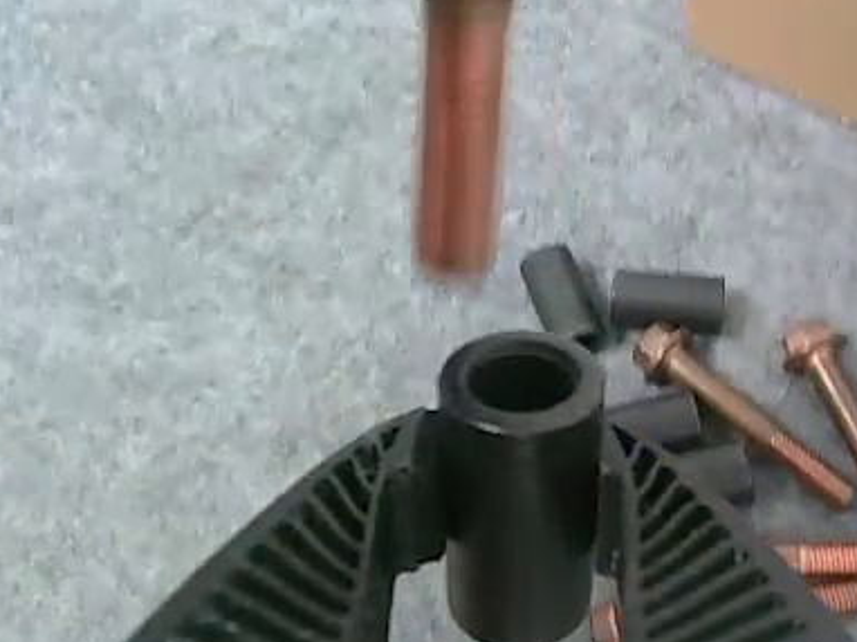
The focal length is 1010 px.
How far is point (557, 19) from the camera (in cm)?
39.1
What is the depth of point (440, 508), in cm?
12.6
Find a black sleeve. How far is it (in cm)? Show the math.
Pixel: (514, 483)
Edges: (440, 490), (597, 490)
Size in pixels = 597 - 440 = 157 px
Real size ~ 1.9 cm
Depth = focal length * real size / size in pixels = 1010 * 1.9 / 157 = 12.2 cm
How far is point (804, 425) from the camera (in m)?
0.299
